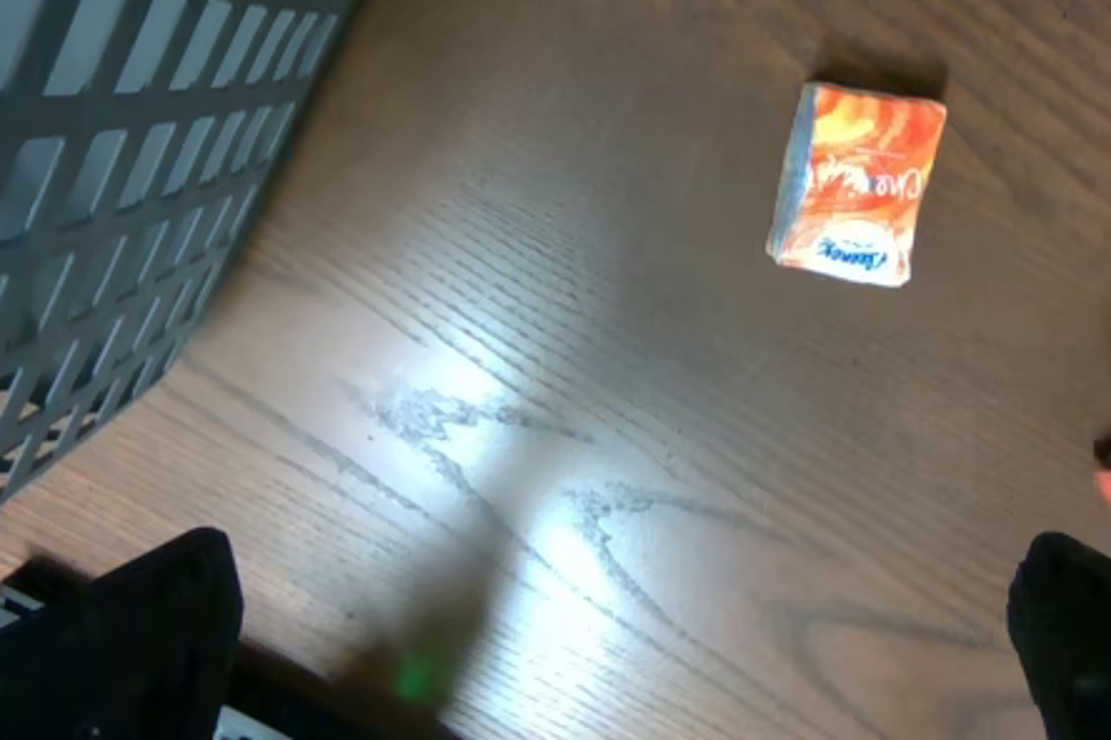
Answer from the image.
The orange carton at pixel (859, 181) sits 31.5 cm from the camera.
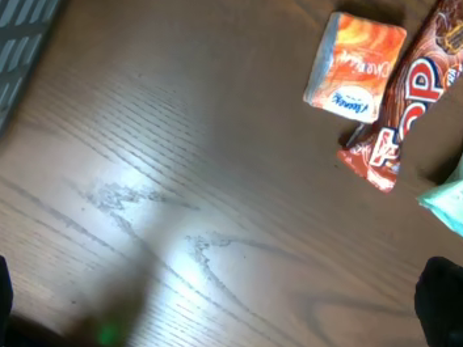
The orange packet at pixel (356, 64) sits 31.1 cm from the camera.
